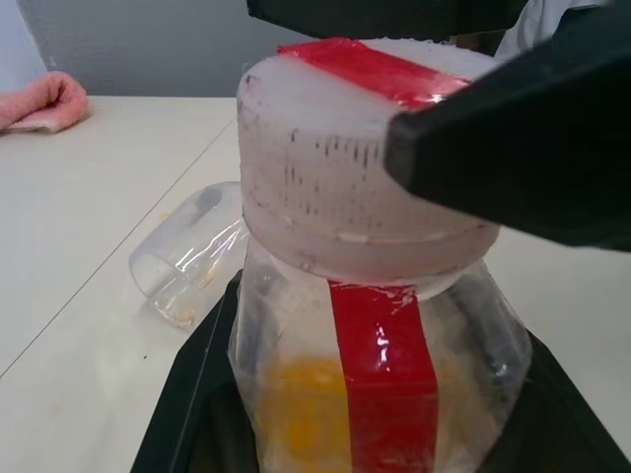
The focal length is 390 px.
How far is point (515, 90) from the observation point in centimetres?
3.8

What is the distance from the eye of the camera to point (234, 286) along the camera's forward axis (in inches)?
2.88

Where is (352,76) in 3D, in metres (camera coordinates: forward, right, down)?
(0.060, 0.006, -0.026)

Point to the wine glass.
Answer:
[188, 260]

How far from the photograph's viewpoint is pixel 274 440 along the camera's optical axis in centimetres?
6.2

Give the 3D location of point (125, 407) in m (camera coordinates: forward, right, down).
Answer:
(0.196, -0.098, 0.086)

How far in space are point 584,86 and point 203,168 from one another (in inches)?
15.98

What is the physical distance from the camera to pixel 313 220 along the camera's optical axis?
5.4cm

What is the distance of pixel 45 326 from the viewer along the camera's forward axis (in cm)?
24.2

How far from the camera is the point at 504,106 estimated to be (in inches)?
1.53

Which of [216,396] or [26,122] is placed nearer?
[216,396]

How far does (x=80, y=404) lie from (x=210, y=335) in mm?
183

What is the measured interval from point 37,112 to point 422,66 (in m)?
0.64

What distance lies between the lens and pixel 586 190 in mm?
38

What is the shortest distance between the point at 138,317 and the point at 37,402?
66mm

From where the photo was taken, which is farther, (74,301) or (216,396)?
(74,301)

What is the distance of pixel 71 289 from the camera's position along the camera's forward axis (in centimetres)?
26.8

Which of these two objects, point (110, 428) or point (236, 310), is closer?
point (236, 310)
